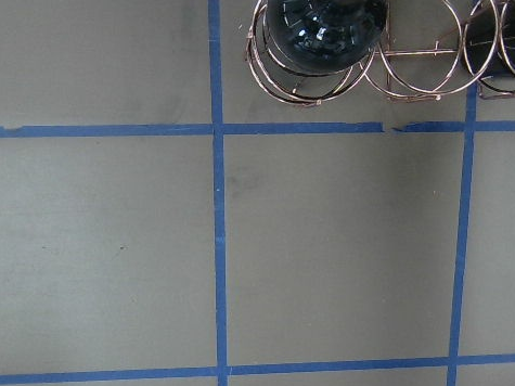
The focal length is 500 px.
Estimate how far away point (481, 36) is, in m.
0.390
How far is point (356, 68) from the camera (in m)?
0.443
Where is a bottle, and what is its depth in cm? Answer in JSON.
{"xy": [325, 9], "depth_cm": 26.2}
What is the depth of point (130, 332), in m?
0.488
